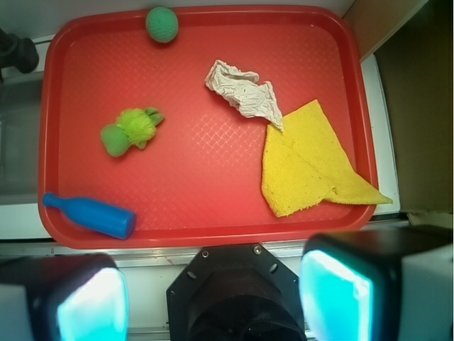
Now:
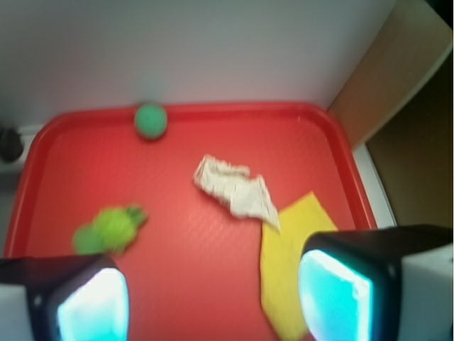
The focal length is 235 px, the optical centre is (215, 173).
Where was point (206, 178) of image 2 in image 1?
[217, 82]
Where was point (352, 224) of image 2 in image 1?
[350, 130]
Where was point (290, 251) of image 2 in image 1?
[290, 148]
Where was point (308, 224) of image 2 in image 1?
[308, 127]
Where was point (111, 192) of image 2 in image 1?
[129, 95]
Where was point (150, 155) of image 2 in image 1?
[163, 59]
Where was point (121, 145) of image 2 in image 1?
[134, 50]
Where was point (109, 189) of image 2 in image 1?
[127, 92]
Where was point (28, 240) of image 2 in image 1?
[58, 140]
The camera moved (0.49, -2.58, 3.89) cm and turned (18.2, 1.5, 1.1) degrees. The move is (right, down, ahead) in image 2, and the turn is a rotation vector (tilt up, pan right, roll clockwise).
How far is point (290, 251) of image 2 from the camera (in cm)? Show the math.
Match in image 1: (290, 148)
Lens distortion: small
Corrected for the turn = (290, 148) rotated by (-18.2, -1.5, -1.1) degrees = (285, 222)
Parallax in y = 222 - 251 = -29 px
Pixels from centre = 222 - 173 = 49 px
Depth = (focal length * move down - pixels from centre * move ahead) / parallax = (235 * (-2.58) - 49 * 3.89) / (-29) = (-606.3 - 190.61) / (-29) = -796.91 / (-29) = 27.5 cm
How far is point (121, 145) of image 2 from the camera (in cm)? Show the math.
Match in image 1: (134, 50)
Lens distortion: too large to triangulate
Depth ≈ 33.9 cm
